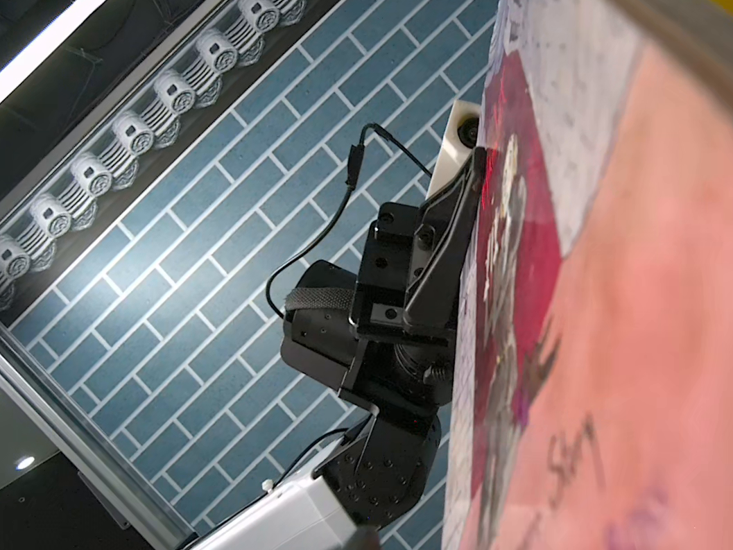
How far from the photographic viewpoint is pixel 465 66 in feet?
2.136

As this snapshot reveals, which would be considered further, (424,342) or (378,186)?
(378,186)

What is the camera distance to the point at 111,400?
2.537 ft

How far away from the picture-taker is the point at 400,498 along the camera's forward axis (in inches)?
11.97

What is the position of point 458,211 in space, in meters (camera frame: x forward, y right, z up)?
(0.191, 0.039, 0.024)

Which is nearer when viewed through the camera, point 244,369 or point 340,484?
point 340,484

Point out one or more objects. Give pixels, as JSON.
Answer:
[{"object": "cover", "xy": [713, 347]}]

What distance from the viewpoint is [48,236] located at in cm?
78.1

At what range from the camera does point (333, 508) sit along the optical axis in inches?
12.58

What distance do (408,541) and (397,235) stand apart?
0.586 meters

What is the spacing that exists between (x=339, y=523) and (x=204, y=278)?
48.5 centimetres

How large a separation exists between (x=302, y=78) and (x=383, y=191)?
0.598ft

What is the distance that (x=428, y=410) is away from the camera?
11.98 inches

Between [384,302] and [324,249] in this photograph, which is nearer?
[384,302]

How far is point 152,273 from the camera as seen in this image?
75.3 cm

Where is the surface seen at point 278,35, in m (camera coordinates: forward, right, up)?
(0.702, -0.110, 0.309)

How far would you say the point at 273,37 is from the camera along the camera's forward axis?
0.704 meters

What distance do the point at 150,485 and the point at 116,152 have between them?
0.438 metres
